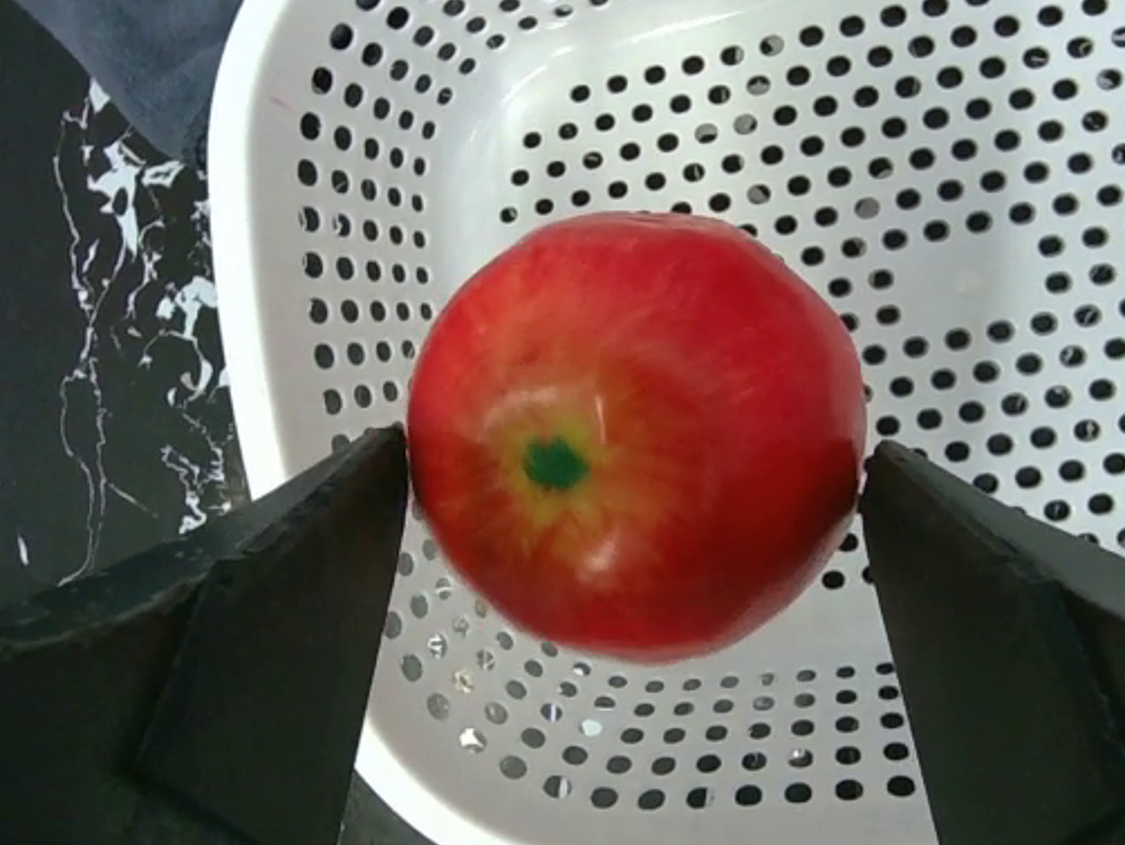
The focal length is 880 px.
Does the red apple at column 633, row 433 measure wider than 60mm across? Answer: yep
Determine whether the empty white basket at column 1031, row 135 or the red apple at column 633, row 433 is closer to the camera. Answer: the red apple
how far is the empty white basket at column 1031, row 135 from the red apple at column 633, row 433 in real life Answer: ~18.2cm
